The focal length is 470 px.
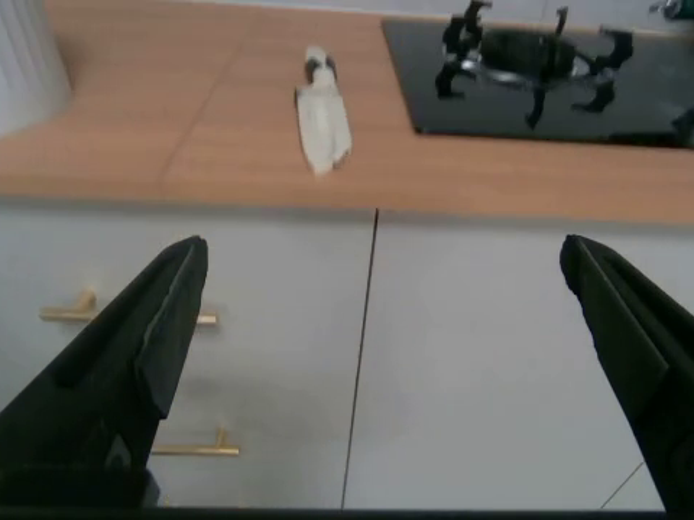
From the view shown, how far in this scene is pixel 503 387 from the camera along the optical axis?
505 mm

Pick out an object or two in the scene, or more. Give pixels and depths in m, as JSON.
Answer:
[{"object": "knife", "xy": [323, 119], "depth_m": 0.381}]

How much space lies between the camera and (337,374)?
0.480 meters

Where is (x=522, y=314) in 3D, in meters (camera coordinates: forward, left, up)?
(0.425, -0.159, -0.050)

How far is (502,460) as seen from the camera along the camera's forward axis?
0.619 meters

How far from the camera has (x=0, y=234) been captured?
0.348m

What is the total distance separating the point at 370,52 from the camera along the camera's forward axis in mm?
581

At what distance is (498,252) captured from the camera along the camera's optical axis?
1.219 ft

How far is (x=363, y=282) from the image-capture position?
39.5cm

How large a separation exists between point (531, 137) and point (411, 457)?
0.415 metres

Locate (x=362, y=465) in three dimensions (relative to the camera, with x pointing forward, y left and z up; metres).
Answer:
(0.608, -0.020, -0.267)

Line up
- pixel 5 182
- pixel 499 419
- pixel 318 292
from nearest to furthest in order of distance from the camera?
pixel 5 182
pixel 318 292
pixel 499 419

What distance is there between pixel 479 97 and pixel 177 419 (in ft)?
1.552

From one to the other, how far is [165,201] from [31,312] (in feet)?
0.635

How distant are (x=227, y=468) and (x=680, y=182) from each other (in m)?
0.583

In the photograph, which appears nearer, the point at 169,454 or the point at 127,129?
the point at 127,129

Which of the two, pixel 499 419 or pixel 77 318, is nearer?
pixel 77 318

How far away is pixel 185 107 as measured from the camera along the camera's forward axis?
1.357 ft
